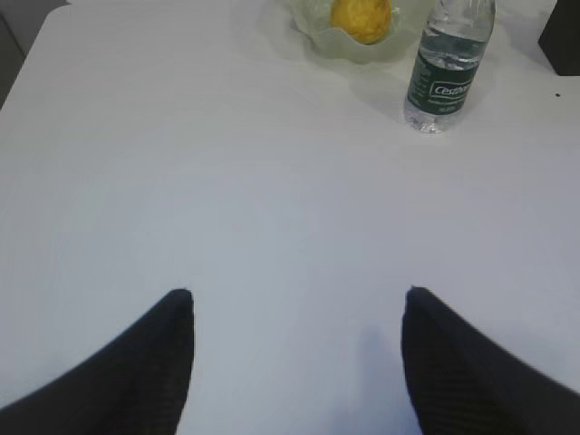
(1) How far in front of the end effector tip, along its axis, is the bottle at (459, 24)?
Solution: Estimated 11.2 in.
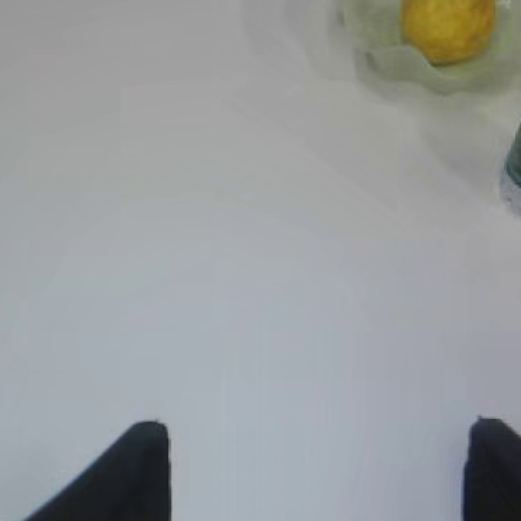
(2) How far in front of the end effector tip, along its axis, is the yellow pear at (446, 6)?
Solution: Estimated 16.5 in.
